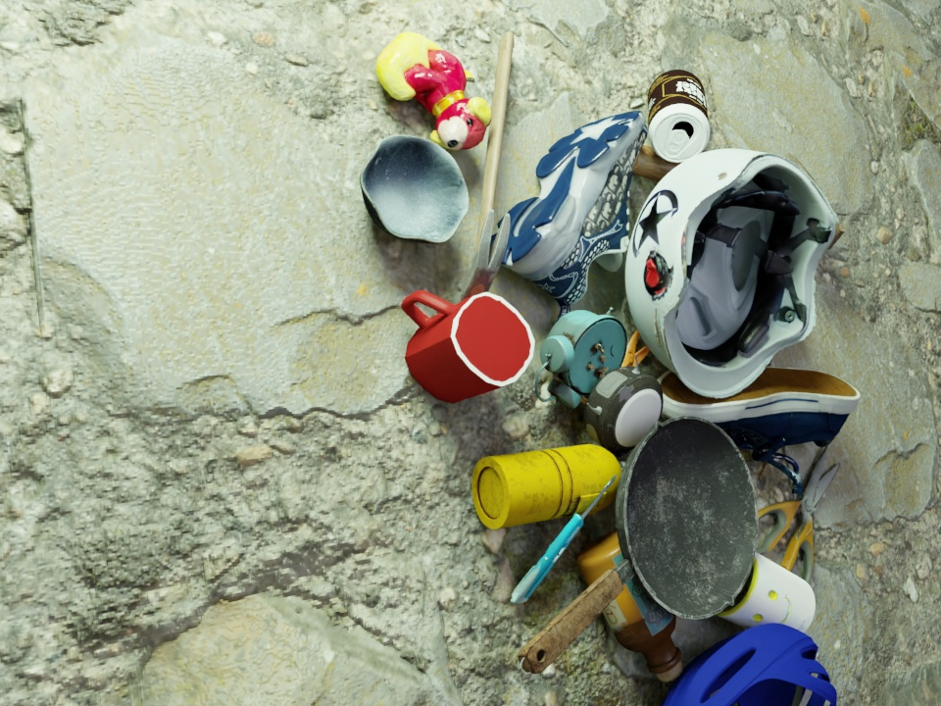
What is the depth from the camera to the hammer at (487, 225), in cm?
92.8
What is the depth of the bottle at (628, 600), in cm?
92.6
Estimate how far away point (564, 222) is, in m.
0.944
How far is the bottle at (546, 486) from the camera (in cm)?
90.0
